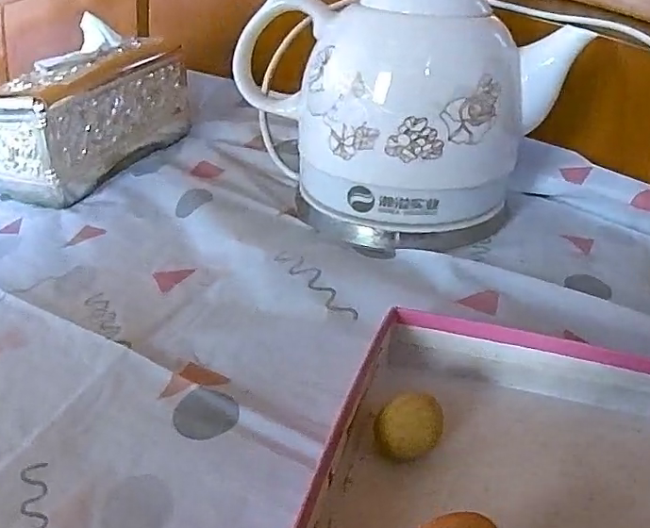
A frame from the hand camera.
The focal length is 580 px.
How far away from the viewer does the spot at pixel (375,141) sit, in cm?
33.6 centimetres from the camera.
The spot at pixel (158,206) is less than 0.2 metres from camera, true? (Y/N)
N
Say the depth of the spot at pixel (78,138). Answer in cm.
Close to 43.2 centimetres.
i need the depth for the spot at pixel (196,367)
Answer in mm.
Depth: 274 millimetres.
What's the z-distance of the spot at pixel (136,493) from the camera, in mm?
Its depth is about 212 millimetres.
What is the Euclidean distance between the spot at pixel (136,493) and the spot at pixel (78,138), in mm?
~317 millimetres
